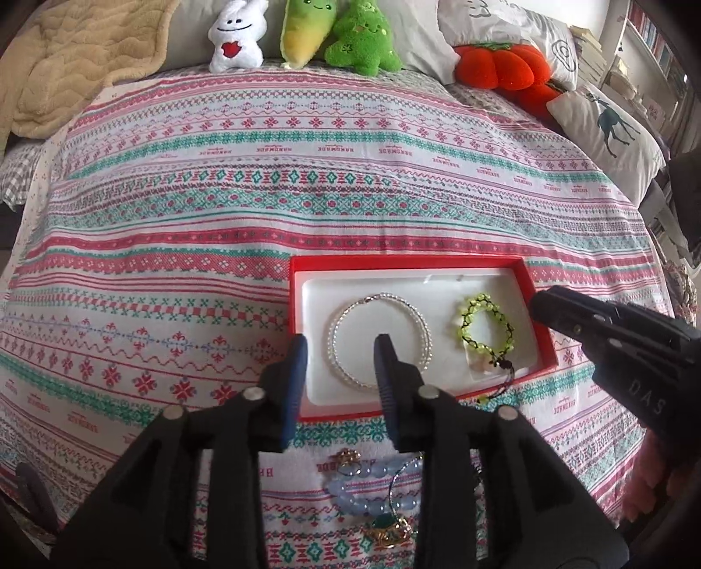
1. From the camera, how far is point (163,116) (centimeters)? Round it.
28
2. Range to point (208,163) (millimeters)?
242
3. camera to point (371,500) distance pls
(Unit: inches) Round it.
5
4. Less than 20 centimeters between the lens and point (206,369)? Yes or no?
yes
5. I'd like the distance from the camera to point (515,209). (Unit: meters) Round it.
0.30
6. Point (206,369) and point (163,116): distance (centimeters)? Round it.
36
